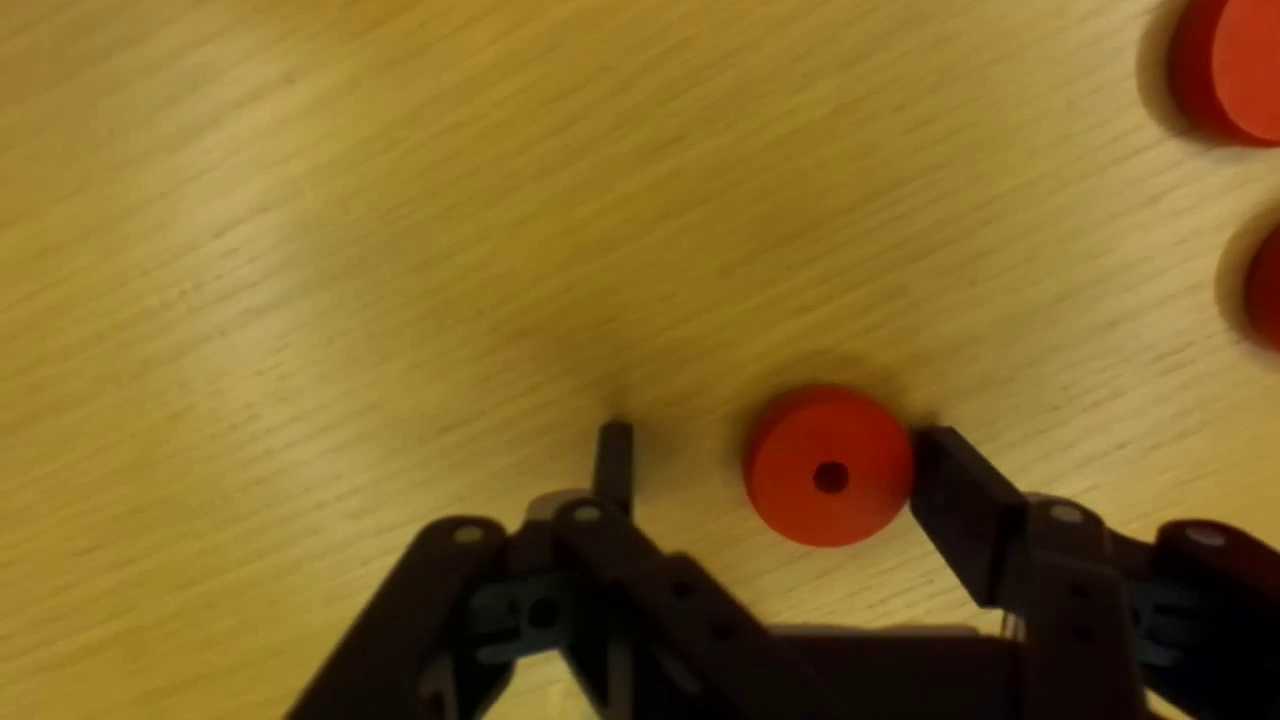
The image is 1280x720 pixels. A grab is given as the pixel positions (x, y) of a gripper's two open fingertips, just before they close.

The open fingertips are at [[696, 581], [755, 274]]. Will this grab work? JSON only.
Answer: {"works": false, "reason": "slips"}

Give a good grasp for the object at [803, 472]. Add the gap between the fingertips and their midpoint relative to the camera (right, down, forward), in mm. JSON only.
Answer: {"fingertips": [[704, 510], [942, 397]], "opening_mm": 58, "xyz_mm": [39, 20, 164]}

